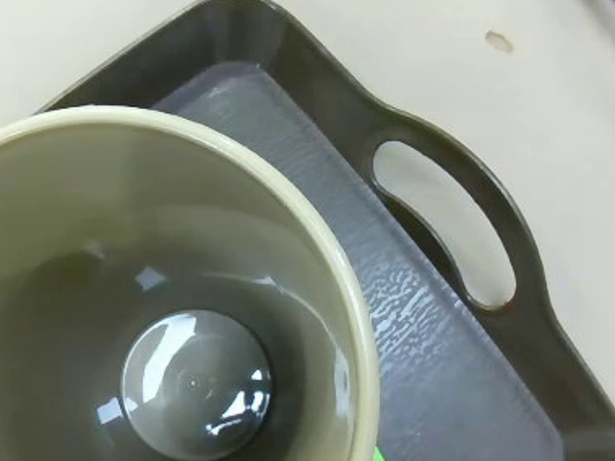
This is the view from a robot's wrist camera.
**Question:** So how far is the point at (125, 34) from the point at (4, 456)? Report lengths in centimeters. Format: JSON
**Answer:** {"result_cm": 22.6}

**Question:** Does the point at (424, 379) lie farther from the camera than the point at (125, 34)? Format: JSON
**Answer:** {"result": false}

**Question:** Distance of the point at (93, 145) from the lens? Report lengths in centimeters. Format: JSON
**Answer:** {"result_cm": 9.5}

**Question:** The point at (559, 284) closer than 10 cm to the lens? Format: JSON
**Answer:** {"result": false}

